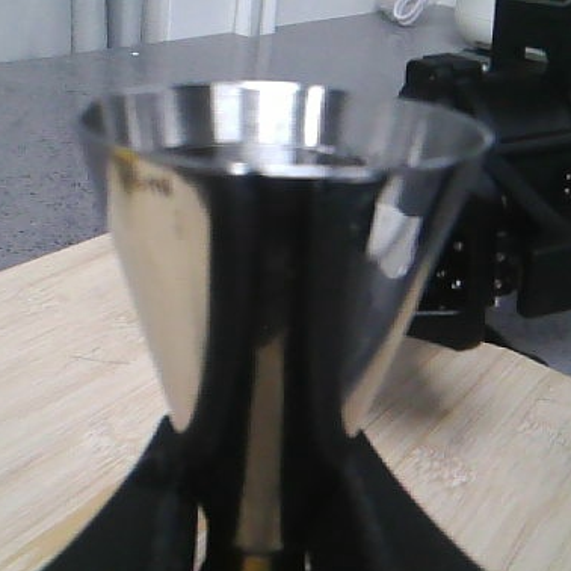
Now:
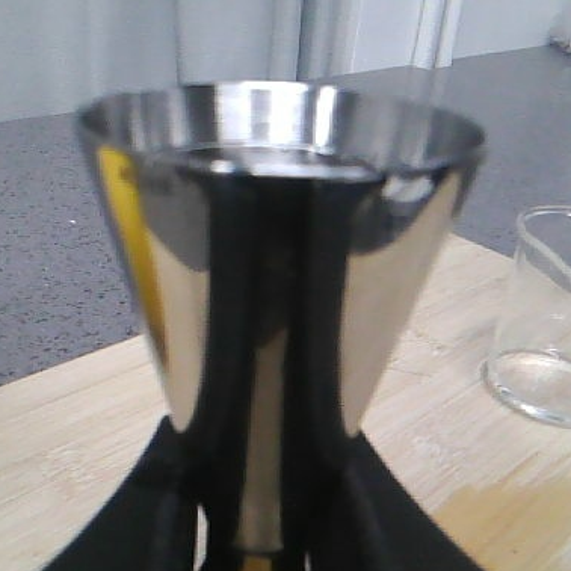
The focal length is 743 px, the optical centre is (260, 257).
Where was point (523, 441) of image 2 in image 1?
hidden
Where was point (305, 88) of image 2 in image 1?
moved
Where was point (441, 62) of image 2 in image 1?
[264, 29]
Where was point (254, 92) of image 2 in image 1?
moved
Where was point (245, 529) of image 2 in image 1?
moved
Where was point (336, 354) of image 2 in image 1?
moved
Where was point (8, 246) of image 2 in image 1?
out of view
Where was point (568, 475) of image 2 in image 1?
hidden
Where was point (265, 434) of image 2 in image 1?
moved
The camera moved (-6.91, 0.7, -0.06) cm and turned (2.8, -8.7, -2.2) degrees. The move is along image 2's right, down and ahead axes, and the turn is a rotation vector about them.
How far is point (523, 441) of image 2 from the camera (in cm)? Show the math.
Match in image 1: hidden, so can't triangulate
Estimated depth: about 24.3 cm
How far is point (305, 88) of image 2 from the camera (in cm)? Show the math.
Match in image 1: it moved, so can't triangulate
Estimated depth: about 10.8 cm
